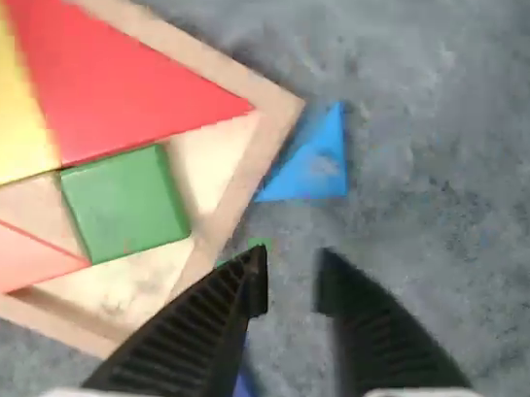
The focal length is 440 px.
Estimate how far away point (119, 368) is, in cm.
8.2
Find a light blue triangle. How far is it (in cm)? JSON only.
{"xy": [309, 165], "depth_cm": 16.1}
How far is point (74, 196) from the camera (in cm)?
15.3
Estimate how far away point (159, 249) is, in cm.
16.8
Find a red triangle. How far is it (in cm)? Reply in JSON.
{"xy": [100, 83], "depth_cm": 14.7}
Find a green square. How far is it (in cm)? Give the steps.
Position in the image: (128, 202)
Endpoints: (73, 219), (175, 189)
Apparent size = √((175 − 73)² + (219 − 189)²) = 106 px
True size ≈ 3.6 cm
Distance from the camera = focal length × true size / apparent size = 440 × 3.6 / 106 = 14.9 cm
